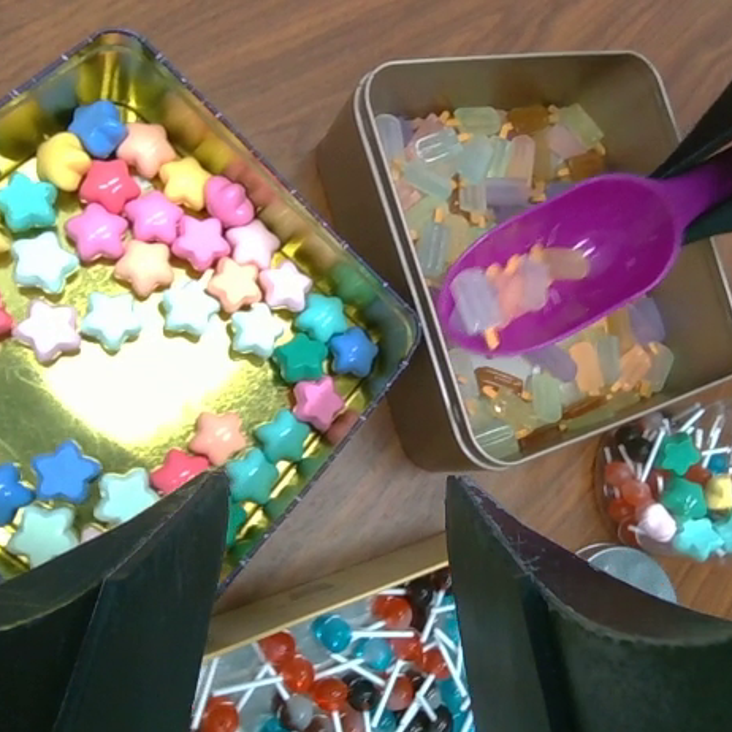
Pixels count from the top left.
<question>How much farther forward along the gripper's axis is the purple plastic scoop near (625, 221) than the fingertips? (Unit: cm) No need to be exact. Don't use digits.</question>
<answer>Seventeen centimetres</answer>
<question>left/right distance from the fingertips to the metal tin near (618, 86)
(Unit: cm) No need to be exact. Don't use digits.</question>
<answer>Fifteen centimetres right</answer>
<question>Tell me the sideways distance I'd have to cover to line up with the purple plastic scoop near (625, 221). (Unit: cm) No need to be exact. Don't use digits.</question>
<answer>Thirteen centimetres right</answer>
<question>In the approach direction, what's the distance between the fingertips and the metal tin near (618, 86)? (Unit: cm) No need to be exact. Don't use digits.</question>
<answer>Twenty-seven centimetres</answer>
